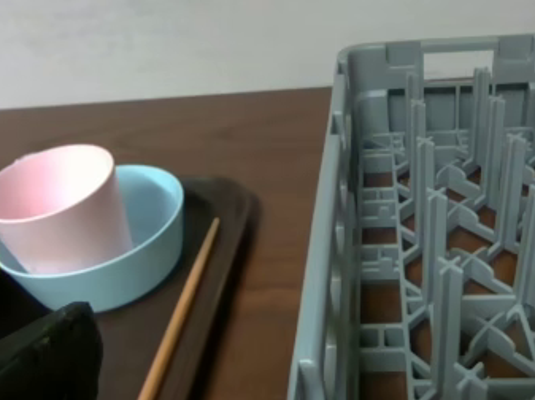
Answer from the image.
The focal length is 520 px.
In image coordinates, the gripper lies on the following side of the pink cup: right.
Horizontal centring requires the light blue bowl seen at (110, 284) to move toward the right.
